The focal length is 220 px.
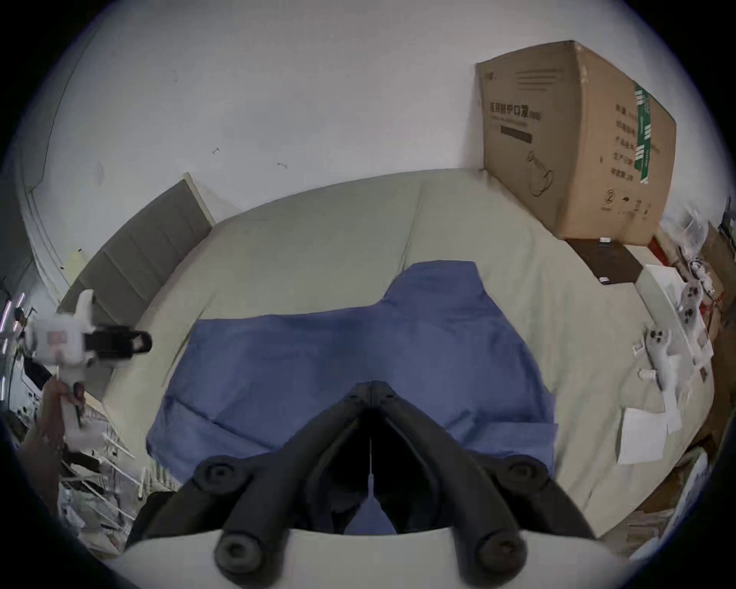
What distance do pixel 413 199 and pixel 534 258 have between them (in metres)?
0.40

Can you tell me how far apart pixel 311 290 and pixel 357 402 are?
1.196 ft

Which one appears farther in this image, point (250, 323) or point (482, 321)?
point (250, 323)

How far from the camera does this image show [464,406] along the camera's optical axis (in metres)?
0.23

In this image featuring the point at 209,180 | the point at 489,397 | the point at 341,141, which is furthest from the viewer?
the point at 209,180

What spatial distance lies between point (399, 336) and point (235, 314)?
1.193 feet

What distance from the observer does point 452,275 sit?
1.203 ft

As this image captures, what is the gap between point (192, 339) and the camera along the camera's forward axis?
0.41 m

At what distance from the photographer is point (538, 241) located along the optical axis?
0.40 metres

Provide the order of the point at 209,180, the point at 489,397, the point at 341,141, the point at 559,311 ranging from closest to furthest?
1. the point at 489,397
2. the point at 559,311
3. the point at 341,141
4. the point at 209,180

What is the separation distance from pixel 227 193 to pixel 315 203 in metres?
0.63

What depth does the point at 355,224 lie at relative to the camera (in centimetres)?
58.1

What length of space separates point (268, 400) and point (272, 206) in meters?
0.90

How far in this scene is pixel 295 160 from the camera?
33.49 inches

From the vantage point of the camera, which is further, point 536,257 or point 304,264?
point 304,264

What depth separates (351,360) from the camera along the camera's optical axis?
303mm

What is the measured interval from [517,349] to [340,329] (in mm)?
270

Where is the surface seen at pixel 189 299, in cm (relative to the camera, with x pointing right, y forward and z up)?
(-56.5, 53.9, -1.4)

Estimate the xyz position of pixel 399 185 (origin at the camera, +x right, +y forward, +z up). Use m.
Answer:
(0.116, 0.738, 0.404)

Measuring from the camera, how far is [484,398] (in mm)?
225

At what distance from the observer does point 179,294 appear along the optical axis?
58.8 cm

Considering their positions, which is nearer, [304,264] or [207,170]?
[304,264]

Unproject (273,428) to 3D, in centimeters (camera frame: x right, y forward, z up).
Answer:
(-13.1, 24.6, -18.6)
